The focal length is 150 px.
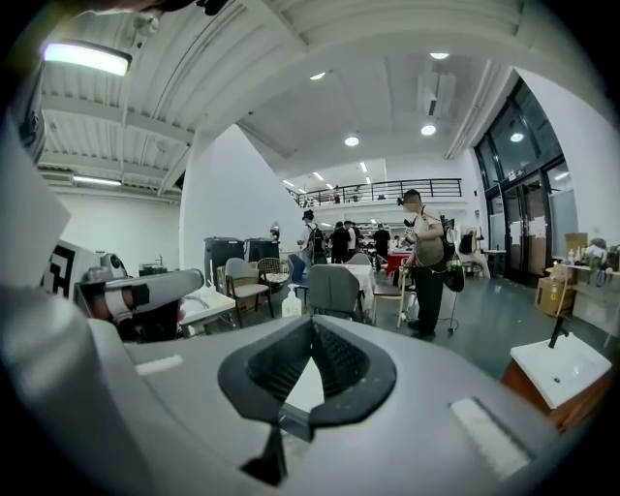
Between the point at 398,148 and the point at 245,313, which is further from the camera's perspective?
the point at 398,148

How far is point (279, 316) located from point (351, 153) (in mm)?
6655

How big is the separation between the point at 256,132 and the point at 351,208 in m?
5.254

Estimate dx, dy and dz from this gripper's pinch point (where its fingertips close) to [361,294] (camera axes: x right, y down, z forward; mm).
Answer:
(568, 546, 1519)

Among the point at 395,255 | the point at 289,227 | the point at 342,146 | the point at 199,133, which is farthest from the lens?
the point at 342,146

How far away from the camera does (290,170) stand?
23.414 feet

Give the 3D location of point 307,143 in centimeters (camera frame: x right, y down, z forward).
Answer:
(-31.0, -451.5, 585.2)

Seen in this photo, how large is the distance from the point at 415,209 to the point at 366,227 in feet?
16.032

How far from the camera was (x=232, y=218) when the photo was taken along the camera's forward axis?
248.2cm

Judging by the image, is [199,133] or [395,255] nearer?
[199,133]

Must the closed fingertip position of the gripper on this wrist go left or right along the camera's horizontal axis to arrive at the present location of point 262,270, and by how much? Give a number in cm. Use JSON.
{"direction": "left", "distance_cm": 66.8}

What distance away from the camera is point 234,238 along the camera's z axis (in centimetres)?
201.6

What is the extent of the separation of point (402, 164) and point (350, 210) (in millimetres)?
3070

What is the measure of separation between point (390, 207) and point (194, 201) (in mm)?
5990

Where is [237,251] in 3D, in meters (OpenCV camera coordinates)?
(-1.134, 0.119, 2.011)

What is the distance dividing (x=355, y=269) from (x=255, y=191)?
270.7 cm

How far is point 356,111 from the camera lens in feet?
12.910

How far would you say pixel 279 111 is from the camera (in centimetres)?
406.7

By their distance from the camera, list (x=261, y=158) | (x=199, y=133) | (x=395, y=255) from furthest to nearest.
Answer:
1. (x=261, y=158)
2. (x=395, y=255)
3. (x=199, y=133)

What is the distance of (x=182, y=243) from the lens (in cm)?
122.4

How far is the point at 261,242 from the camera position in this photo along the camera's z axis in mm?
2514

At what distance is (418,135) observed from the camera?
13.851 feet

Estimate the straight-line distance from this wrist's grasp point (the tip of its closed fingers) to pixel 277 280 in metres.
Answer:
1.930

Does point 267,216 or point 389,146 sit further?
point 389,146

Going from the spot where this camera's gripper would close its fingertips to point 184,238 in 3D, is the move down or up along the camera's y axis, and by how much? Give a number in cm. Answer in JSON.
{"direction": "up", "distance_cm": 10.1}

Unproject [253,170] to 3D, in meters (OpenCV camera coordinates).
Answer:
(-1.398, -1.682, 2.988)

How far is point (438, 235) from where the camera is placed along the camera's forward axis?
1.103m
